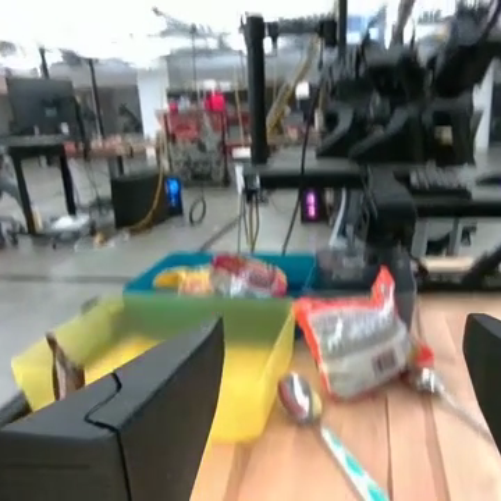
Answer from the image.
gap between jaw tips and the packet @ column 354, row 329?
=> 35.3 cm
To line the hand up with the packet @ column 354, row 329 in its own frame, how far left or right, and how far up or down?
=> 3.9 cm right, 17.0 cm down
